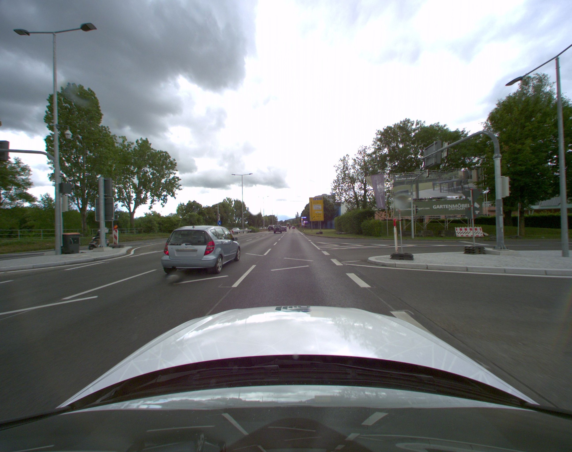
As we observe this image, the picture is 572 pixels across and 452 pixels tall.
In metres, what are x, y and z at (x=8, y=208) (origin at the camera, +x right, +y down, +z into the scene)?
(-35.43, -2.04, 26.93)

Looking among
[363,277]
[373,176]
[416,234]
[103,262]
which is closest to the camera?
[363,277]

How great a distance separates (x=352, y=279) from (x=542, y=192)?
23181 mm

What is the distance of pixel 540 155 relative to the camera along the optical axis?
1660 cm

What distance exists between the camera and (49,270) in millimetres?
7879

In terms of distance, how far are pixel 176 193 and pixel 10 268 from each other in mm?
45028

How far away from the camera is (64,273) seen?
7.32m

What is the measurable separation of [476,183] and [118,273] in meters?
27.4

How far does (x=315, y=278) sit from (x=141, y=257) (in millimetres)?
9408

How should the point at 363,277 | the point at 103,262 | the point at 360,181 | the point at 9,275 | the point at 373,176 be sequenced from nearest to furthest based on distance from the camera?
the point at 363,277 < the point at 9,275 < the point at 103,262 < the point at 373,176 < the point at 360,181

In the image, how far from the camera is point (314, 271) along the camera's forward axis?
743cm

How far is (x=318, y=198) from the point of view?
50354mm

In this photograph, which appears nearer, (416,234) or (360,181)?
(416,234)

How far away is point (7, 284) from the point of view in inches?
237

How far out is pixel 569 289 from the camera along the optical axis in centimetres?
515

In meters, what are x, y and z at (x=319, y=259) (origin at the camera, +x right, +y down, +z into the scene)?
(1.39, 1.57, 9.93)

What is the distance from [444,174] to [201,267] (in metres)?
25.2

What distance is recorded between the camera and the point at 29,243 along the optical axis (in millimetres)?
21546

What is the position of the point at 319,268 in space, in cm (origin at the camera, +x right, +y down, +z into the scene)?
(107, 160, 790)

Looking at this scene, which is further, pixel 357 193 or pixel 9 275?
pixel 357 193

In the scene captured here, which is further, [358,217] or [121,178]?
[121,178]

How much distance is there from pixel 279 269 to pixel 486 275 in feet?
21.5

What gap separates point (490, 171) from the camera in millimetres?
20576
